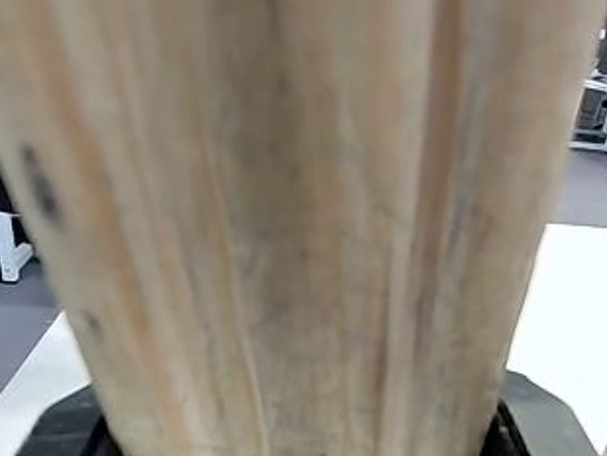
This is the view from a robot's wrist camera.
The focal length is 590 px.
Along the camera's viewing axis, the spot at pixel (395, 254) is 0.055 metres out.
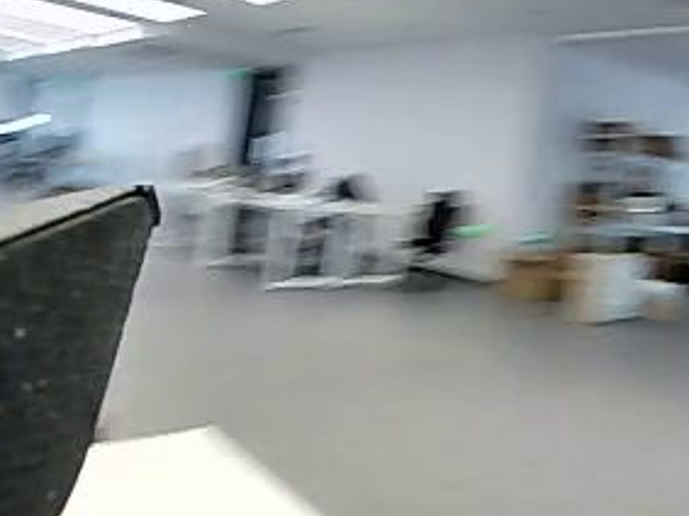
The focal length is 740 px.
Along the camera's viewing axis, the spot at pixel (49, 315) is 0.080 metres out.
